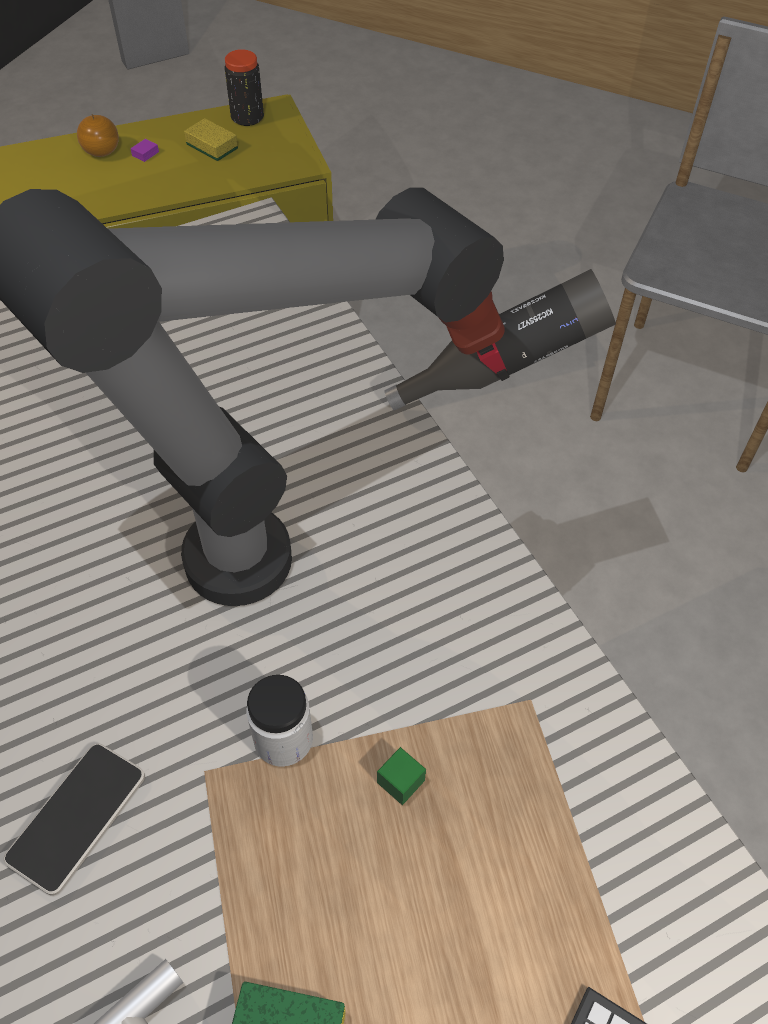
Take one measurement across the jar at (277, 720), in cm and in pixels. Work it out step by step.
Actual size ≈ 5.8 cm
Edges: (249, 725), (309, 715)
Size in the image = √((309 − 249)² + (725 − 715)²) = 61 px
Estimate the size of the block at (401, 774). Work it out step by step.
Actual size ≈ 4.2 cm
Edges: (387, 791), (414, 760)
Size in the image = √((414 − 387)² + (791 − 760)²) = 41 px
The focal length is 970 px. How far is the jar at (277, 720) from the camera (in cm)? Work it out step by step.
Distance = focal length × actual size / size in the image = 970 × 5.8 / 61 = 92.2 cm
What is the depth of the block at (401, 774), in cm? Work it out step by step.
Distance = focal length × actual size / size in the image = 970 × 4.2 / 41 = 99.4 cm
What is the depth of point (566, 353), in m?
2.637
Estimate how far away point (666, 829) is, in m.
0.971
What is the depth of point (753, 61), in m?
2.053
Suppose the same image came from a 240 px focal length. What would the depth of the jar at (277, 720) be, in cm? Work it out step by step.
Distance = focal length × actual size / size in the image = 240 × 5.8 / 61 = 22.8 cm
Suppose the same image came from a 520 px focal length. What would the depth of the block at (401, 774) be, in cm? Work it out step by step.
Distance = focal length × actual size / size in the image = 520 × 4.2 / 41 = 53.3 cm
